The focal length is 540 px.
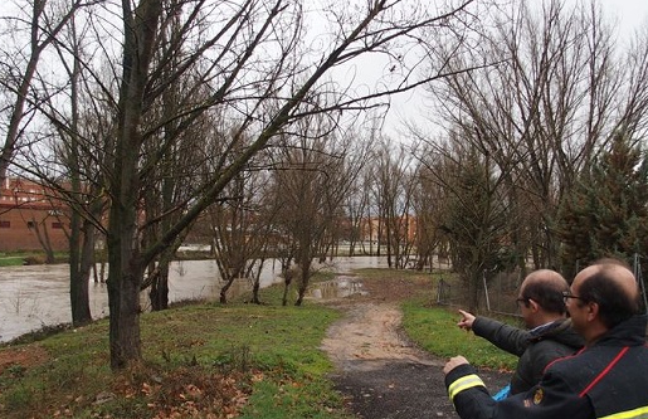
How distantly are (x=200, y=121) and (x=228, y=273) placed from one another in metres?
15.5

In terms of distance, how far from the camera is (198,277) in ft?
130

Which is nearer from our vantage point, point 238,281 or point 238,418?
point 238,418

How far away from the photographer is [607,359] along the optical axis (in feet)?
6.03

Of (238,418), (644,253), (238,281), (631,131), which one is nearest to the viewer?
(238,418)

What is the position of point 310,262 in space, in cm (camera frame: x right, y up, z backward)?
(-56, -214, -2174)

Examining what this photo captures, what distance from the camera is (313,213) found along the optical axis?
21.6m

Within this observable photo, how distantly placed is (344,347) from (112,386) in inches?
223

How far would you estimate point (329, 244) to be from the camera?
1085 inches

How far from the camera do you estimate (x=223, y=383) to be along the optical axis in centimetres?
698

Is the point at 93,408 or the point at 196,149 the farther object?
the point at 196,149

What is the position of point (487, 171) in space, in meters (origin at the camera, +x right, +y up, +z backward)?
(4.85, 1.12, -15.94)

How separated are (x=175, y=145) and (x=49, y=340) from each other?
6571mm

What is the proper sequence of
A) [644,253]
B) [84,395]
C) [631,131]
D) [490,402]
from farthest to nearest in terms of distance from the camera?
[631,131] > [644,253] > [84,395] > [490,402]

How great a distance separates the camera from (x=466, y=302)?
19.7 metres

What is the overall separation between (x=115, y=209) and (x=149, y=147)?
3.04 meters

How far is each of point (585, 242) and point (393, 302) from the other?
31.0 ft

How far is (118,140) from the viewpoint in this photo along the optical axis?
7.31m

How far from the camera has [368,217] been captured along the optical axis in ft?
197

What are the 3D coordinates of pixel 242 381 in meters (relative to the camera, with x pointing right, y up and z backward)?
(-1.11, -2.34, -7.28)

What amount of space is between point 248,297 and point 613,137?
52.8 ft

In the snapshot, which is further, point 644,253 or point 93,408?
point 644,253

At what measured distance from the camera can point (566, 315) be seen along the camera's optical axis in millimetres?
2676
